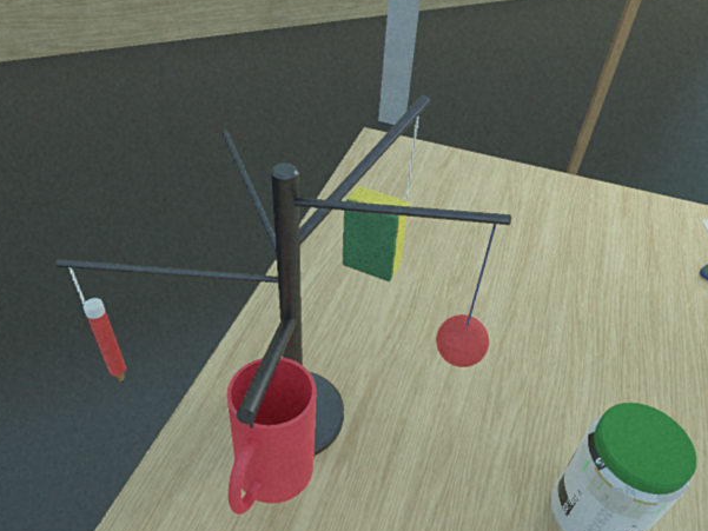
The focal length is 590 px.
How far is the sponge at (374, 236) from where the picture was taken? -> ~578 millimetres
From where this photo was taken, how far away is the ball at (462, 340)? -> ~426 millimetres
Give me the range from the camera to the jar at (623, 477). -> ~468 millimetres
